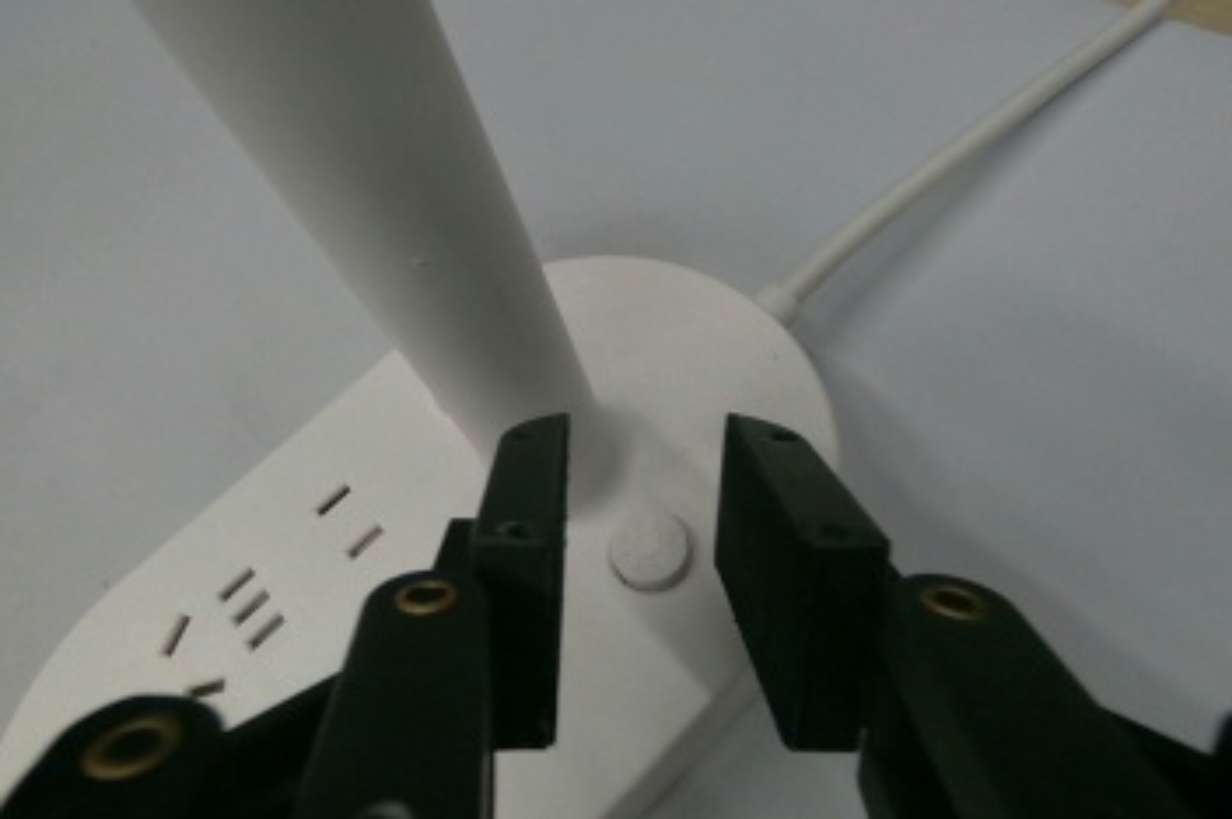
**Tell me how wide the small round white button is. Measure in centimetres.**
1.4

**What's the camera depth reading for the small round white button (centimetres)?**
12.9

